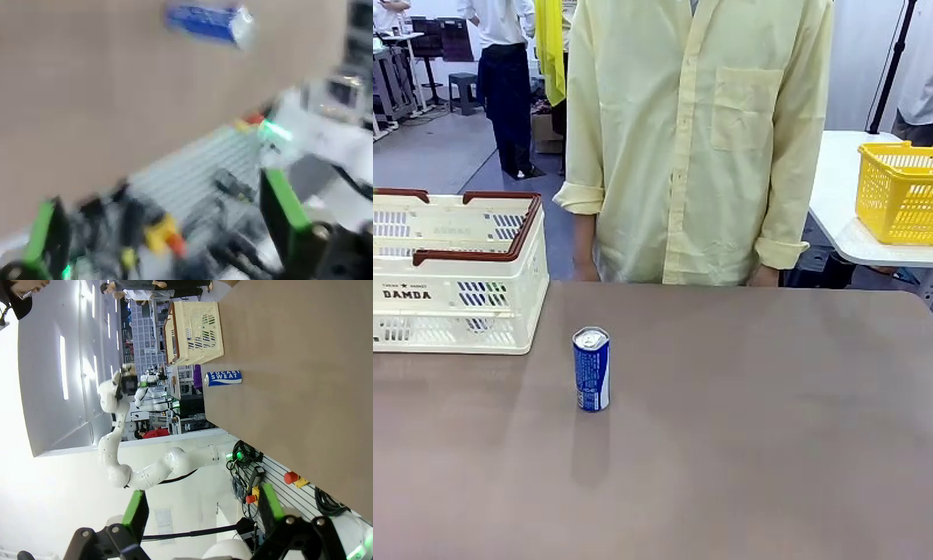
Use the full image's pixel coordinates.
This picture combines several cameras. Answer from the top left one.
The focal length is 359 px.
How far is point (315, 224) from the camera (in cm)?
10.2
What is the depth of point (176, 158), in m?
0.834
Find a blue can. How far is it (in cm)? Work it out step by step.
Pixel: (210, 23)
Endpoints: (205, 38), (213, 4)
Span in the image = sqrt((213 - 205)^2 + (38 - 4)^2) = 35 px
True span ≈ 4.7 cm
Distance from the camera = focal length * true span / span in the image = 359 * 4.7 / 35 = 48.2 cm
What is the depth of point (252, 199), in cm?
111.2
